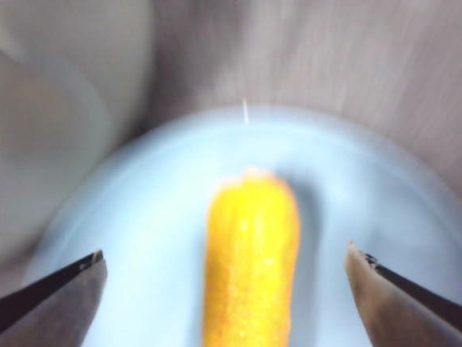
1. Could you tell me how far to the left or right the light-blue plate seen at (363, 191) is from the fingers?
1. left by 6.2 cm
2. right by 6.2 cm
2
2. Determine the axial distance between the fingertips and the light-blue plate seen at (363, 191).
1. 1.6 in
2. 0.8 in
1
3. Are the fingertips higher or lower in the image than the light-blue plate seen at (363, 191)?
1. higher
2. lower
2
